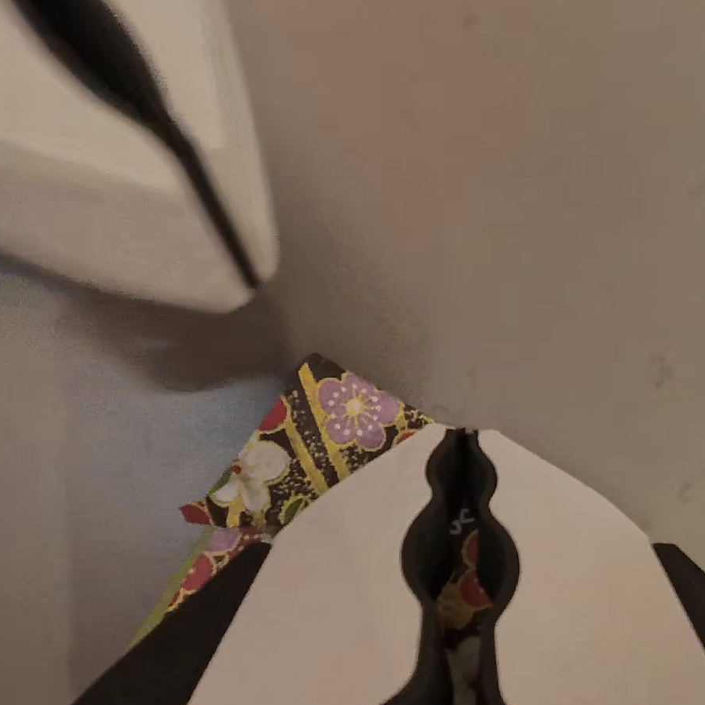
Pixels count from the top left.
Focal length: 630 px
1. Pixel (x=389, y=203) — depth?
16cm
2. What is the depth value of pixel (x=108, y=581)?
15cm
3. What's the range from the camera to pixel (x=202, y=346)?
16cm
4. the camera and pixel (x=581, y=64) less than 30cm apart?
Yes
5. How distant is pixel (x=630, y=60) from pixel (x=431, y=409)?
10cm
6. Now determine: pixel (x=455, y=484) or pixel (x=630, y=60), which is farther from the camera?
Pixel (x=630, y=60)
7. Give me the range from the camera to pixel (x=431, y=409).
15cm
